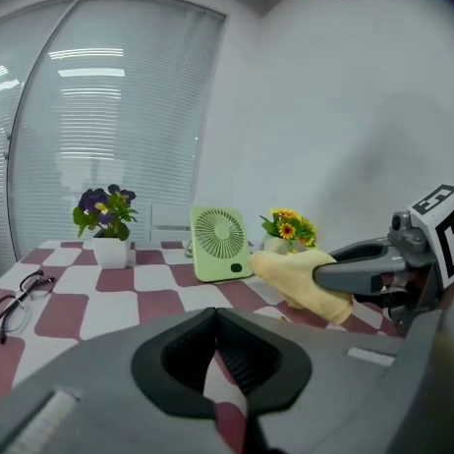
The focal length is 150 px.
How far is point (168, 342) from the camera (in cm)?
6.1
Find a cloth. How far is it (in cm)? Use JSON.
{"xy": [304, 277], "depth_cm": 16.2}
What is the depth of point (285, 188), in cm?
57.5
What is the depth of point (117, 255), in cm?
23.6
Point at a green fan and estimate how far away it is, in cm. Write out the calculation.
Location: (219, 244)
Edges: (217, 207), (223, 280)
Span in the image = sqrt((223 - 217)^2 + (280 - 207)^2) = 73 px
Real span ≈ 15.6 cm
Distance from the camera = focal length * real span / span in the image = 150 * 15.6 / 73 = 32.1 cm
